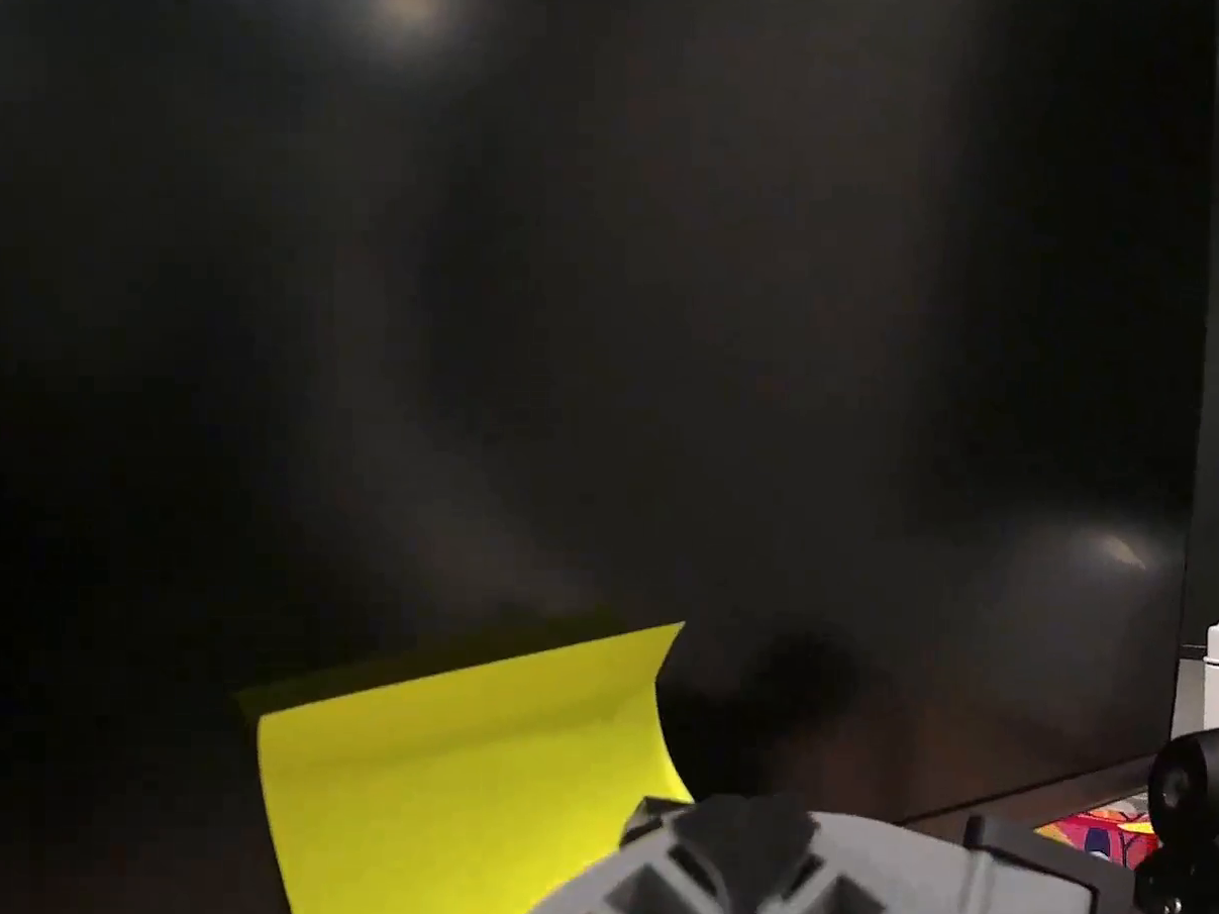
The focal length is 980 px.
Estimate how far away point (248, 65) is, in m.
0.140
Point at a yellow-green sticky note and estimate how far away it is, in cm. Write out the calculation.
Location: (437, 802)
Edges: (281, 870), (680, 778)
Size in pixels = √((680 − 281)² + (870 − 778)²) = 409 px
Actual size ≈ 7.8 cm
Distance = focal length × actual size ÷ size in pixels = 980 × 7.8 ÷ 409 = 18.7 cm
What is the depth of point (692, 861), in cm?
10.3
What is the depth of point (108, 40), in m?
0.126
